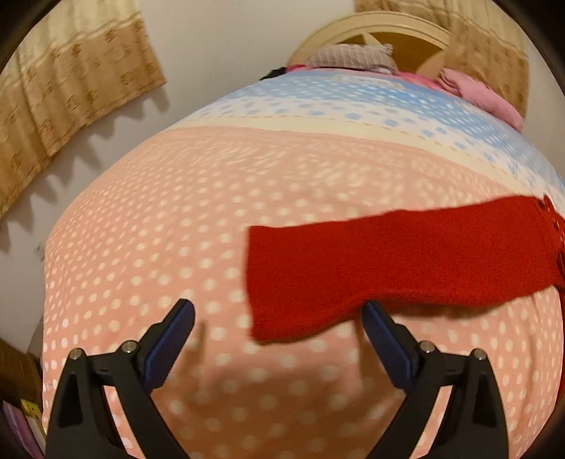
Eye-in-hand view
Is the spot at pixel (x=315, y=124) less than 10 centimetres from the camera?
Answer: Nope.
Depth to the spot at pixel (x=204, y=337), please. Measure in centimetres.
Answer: About 12 centimetres.
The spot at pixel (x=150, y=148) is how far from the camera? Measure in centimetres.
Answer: About 35 centimetres.
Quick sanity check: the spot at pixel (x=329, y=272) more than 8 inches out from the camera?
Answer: Nope.
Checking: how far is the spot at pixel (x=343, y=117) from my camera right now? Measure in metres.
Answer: About 0.32 metres.
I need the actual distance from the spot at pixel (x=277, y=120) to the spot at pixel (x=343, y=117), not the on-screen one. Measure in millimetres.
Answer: About 117 millimetres.
